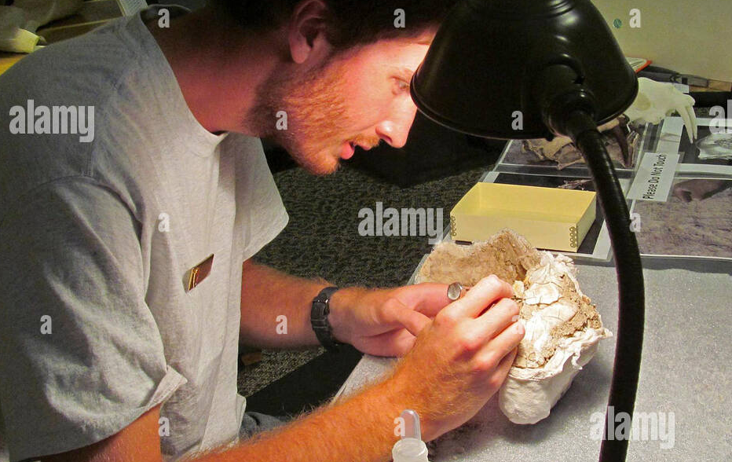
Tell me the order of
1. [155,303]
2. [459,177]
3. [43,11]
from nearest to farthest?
[155,303]
[43,11]
[459,177]

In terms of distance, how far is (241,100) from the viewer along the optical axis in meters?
1.07

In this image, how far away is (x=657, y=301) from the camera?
1.29 m

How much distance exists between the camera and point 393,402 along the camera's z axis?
3.36 ft

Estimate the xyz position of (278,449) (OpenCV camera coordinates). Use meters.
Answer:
(-0.12, 0.29, 1.01)

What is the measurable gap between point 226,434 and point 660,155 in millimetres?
1196

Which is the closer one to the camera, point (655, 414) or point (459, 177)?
point (655, 414)

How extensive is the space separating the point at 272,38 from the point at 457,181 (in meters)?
2.58

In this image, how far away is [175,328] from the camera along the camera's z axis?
1054 millimetres

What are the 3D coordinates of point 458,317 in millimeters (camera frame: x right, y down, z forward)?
(124, 116, 1017)

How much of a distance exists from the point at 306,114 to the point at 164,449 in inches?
21.2

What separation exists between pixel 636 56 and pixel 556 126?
174 centimetres

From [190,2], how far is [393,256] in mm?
1380

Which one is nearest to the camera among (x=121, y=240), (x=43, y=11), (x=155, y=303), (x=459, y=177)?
(x=121, y=240)

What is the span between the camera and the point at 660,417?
105cm

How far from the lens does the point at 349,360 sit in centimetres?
148

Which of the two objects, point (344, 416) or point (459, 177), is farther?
point (459, 177)

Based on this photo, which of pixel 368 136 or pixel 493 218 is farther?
pixel 493 218

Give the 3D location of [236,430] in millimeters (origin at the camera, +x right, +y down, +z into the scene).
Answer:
(-223, 345, 1327)

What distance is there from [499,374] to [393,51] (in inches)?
18.1

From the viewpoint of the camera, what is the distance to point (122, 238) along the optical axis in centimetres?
88

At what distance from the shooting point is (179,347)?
1074 millimetres

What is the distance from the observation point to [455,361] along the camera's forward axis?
3.29 ft
